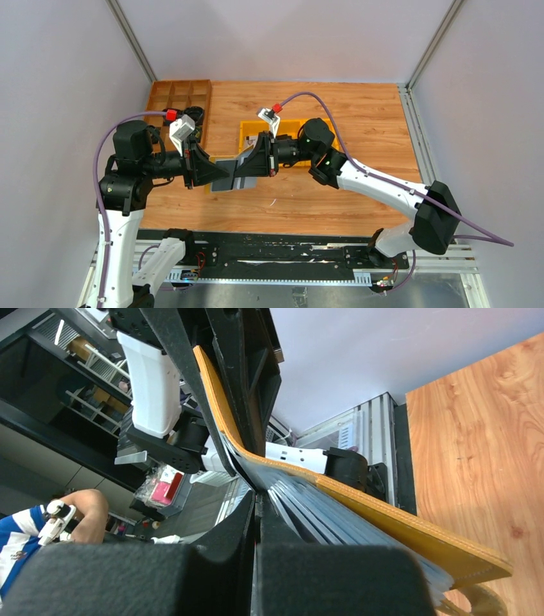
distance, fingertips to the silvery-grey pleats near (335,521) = 5.8 centimeters
